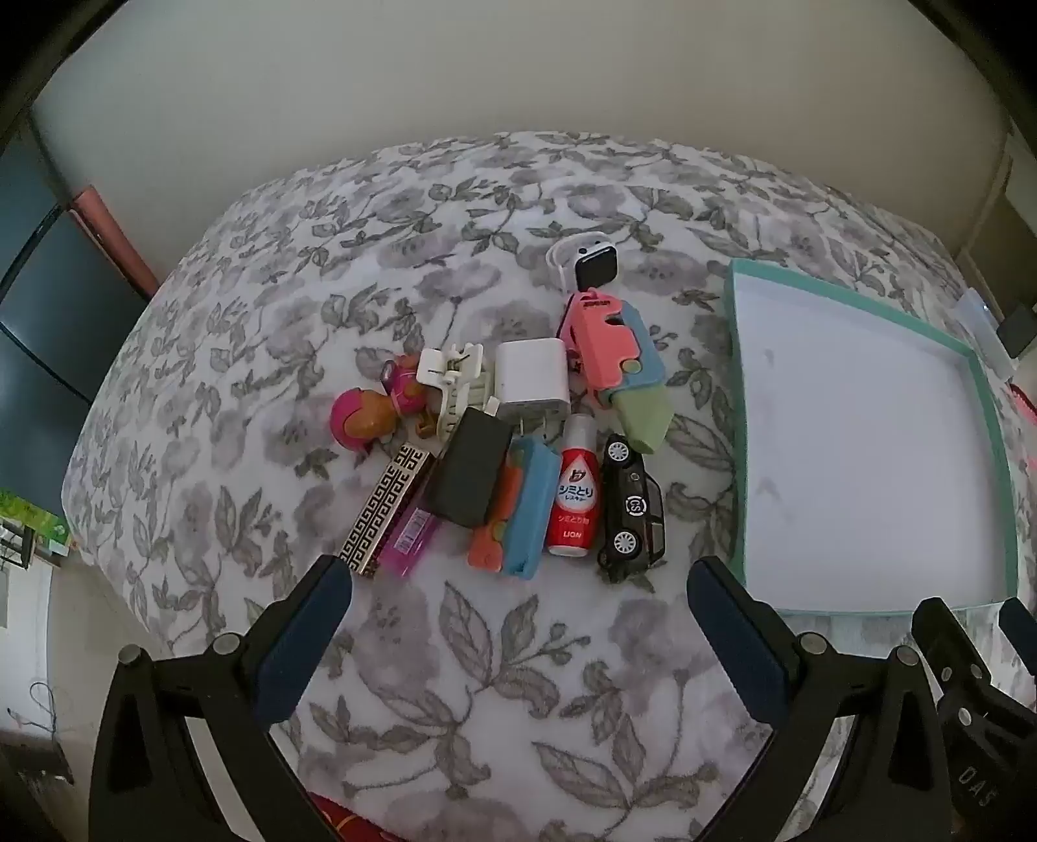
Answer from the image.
1. If this photo were printed and then turned round through a full circle, which side would the tray at pixel (x=743, y=414) be on, left or right?
Right.
2. If this image were rotated a full 360 degrees, on which side of the toy car would the doll be, right or left?
Left.
3. Put a dot at the midpoint of the doll and the charger: is the doll to the dot's left or right?
Left.
4. If the photo is revealed on screen with an upward wipe, which of the red bottle at pixel (x=574, y=502) or the watch shows up first?
The red bottle.
